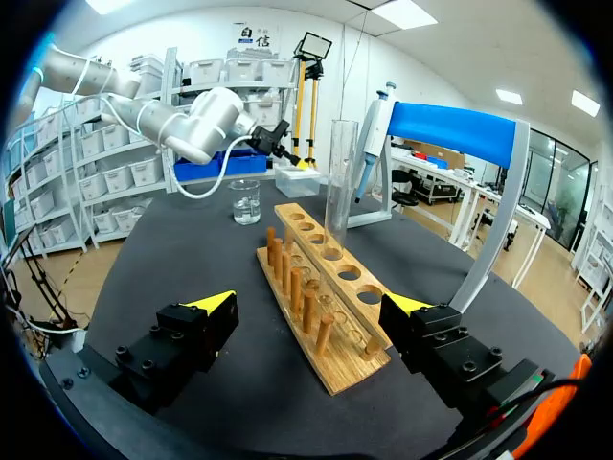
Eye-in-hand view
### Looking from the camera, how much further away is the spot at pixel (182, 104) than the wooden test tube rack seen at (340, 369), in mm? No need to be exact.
~1334 mm

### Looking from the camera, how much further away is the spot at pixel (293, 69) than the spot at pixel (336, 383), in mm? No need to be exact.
~1328 mm

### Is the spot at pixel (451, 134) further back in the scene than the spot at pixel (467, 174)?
No

